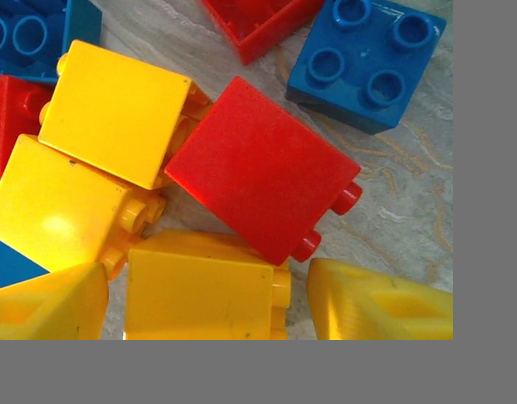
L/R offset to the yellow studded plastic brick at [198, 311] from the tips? 0.2 centimeters left.
